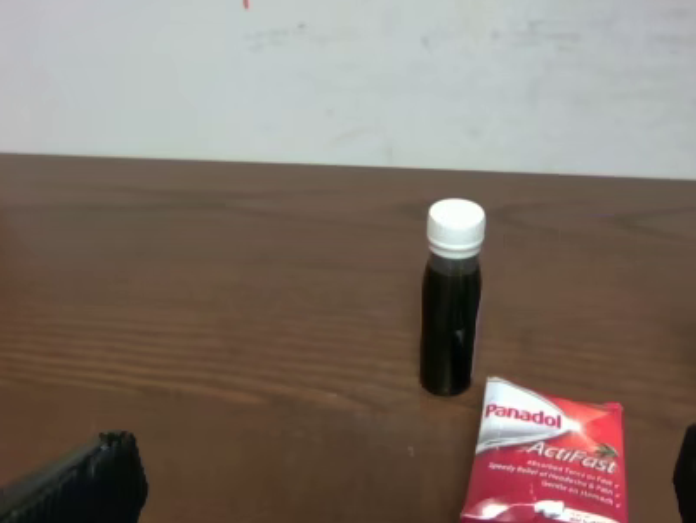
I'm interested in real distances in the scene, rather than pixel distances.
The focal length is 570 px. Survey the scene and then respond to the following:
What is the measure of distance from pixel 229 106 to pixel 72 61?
0.17 m

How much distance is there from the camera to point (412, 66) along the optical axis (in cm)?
55.3

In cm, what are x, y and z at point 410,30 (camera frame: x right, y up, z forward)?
(6.1, 22.2, 53.6)

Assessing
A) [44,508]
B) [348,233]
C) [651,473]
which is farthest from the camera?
[348,233]

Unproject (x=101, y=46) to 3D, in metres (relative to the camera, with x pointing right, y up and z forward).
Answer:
(-0.253, 0.223, 0.602)

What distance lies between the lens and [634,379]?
0.33 metres

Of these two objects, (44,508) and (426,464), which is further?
(426,464)

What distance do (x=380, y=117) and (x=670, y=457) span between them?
1.371 feet

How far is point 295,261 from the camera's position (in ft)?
1.52

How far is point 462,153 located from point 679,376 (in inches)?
12.98

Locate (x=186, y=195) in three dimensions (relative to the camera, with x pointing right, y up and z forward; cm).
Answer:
(-15.9, 6.6, 57.7)

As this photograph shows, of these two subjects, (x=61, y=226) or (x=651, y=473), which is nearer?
(x=651, y=473)

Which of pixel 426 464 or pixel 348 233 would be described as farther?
pixel 348 233

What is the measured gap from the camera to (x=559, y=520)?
0.736ft

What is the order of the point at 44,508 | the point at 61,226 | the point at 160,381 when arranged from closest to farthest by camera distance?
the point at 44,508 < the point at 160,381 < the point at 61,226

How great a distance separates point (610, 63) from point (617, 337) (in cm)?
29.5

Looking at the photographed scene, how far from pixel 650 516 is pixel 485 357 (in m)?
0.13

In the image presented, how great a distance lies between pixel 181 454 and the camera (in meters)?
0.31

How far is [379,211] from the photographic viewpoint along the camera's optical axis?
53.1 cm

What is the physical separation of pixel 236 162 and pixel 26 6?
254mm

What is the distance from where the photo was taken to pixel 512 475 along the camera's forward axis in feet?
0.79

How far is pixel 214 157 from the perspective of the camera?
64.7 cm

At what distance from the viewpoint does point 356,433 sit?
312 mm
